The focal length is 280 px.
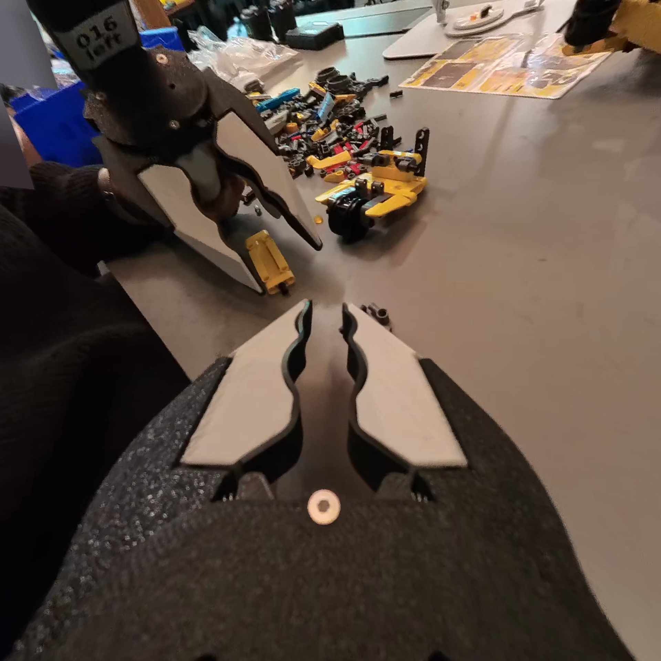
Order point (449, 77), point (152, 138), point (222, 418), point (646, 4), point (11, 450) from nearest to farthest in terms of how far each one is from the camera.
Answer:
point (222, 418) → point (11, 450) → point (152, 138) → point (646, 4) → point (449, 77)

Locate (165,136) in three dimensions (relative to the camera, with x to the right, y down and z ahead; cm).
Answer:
(-10.2, -12.0, 17.2)

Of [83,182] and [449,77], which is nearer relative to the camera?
[83,182]

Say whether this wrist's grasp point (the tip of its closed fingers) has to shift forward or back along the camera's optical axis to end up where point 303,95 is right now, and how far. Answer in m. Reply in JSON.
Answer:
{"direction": "forward", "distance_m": 0.279}

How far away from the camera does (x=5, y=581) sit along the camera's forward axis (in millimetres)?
112

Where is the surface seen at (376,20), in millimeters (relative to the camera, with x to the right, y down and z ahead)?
(90, -610, 546)

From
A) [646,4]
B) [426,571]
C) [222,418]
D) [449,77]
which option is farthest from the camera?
[449,77]

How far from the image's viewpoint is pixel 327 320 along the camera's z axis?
189 mm

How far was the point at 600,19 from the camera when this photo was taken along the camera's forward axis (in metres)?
0.217

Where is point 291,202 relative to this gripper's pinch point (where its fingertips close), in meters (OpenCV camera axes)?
(-0.026, -0.070, 0.031)

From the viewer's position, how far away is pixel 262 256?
0.237m

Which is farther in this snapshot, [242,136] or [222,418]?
[242,136]

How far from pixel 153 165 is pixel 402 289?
177 mm

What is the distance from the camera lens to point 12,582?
114mm

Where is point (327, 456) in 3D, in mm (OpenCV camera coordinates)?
(-2, 65, 142)

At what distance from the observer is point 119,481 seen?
59 mm

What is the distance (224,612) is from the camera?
0.132ft

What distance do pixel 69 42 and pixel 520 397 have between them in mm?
288

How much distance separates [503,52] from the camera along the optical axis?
0.325 metres

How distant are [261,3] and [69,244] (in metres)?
0.807

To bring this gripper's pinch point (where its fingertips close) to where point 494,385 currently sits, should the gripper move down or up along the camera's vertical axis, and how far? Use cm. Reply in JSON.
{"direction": "down", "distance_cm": 4.2}

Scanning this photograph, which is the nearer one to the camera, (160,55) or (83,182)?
(160,55)

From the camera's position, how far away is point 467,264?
0.603ft

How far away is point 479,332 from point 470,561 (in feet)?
0.434

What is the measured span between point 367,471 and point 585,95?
1.209ft

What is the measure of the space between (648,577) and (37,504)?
9.65 inches

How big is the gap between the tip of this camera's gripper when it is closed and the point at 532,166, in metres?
0.205
